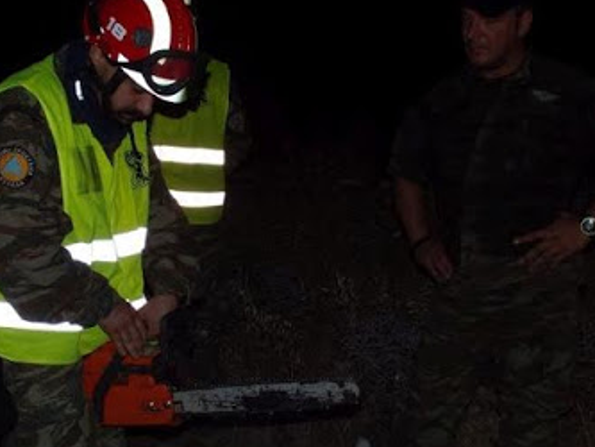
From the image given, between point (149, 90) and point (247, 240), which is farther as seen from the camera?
point (247, 240)

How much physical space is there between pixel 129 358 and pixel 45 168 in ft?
2.09

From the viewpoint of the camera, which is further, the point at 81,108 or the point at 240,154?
the point at 240,154

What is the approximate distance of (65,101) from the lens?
9.87 feet

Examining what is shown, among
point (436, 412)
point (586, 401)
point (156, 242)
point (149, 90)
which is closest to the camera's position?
point (149, 90)

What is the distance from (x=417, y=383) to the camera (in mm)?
4271

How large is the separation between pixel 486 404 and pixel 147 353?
2397mm

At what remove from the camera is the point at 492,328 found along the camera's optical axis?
13.5ft

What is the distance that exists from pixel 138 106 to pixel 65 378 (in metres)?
0.83

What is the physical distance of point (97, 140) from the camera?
306 centimetres

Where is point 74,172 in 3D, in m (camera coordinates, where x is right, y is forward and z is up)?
(-0.63, 2.96, 0.14)

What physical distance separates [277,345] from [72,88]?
10.2 feet

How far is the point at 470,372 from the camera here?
13.9 feet

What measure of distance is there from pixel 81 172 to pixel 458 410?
199 centimetres

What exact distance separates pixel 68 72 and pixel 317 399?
1298mm

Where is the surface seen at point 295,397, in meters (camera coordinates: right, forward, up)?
(-0.01, 3.43, -0.57)

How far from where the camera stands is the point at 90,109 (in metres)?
3.03

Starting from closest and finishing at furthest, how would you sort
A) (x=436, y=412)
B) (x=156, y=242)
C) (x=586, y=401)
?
(x=156, y=242) < (x=436, y=412) < (x=586, y=401)

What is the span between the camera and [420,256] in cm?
423

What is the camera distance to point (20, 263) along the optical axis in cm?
287

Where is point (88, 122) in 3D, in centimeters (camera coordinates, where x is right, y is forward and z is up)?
(-60, 302, 29)

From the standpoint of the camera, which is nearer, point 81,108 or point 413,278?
point 81,108

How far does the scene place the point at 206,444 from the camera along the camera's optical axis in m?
5.10
